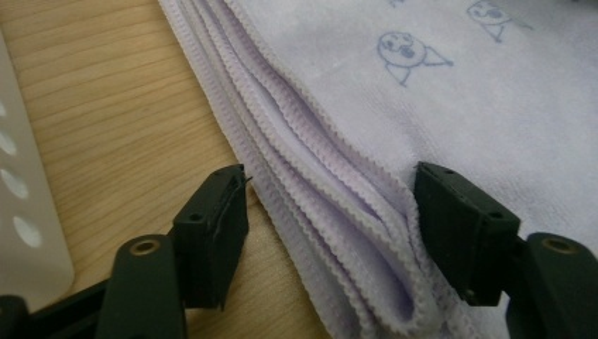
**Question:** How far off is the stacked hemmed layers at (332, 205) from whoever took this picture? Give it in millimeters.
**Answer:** It's roughly 85 millimeters from the lens.

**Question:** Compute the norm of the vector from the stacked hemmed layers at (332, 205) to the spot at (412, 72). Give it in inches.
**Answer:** Best guess: 2.1 inches.

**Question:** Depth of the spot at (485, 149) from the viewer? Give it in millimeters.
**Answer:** 93 millimeters from the camera.

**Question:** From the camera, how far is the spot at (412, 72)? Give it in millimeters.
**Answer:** I'd estimate 100 millimeters.

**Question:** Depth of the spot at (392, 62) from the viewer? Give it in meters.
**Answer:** It's roughly 0.101 meters from the lens.

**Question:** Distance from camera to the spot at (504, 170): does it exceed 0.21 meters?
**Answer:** no

